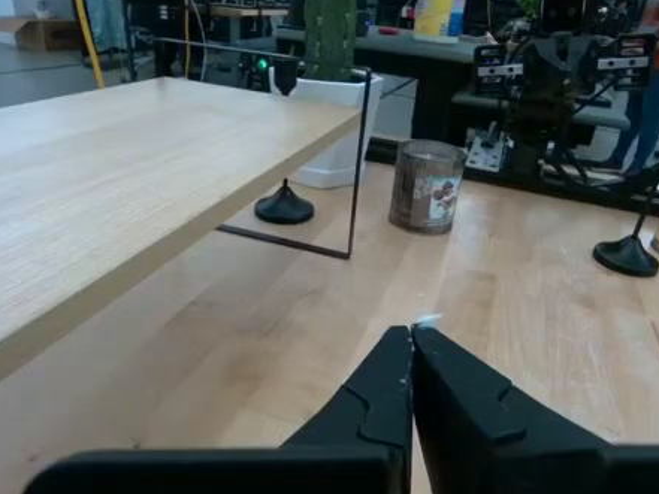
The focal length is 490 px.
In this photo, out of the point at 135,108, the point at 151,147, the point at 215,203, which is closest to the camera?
the point at 215,203

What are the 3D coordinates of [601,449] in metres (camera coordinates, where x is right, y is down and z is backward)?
(0.020, 0.015, -0.034)

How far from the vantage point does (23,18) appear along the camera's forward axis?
17.616 feet

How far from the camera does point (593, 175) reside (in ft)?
2.482

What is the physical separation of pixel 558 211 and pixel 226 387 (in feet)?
1.693

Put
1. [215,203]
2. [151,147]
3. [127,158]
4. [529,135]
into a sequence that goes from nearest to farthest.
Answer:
[215,203]
[127,158]
[151,147]
[529,135]

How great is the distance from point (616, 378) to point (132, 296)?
1.254 feet

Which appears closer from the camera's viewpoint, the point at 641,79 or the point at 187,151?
the point at 187,151

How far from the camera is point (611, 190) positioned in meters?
0.669

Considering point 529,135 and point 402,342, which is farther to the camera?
point 529,135

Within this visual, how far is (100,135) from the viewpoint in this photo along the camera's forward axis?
28.9cm

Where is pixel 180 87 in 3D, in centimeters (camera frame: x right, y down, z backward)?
(-12.8, -13.8, -42.9)

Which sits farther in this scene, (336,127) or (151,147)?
(336,127)

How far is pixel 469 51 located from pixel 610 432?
0.928 meters

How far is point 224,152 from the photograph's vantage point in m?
0.281

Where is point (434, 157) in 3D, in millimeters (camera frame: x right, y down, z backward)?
(116, -99, -531)

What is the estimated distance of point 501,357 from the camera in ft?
1.182

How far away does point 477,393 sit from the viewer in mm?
70

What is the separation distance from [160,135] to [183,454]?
0.291 metres

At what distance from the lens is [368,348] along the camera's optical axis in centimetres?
36.0

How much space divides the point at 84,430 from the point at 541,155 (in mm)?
663

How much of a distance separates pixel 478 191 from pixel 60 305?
2.024 ft

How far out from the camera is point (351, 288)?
0.431 meters
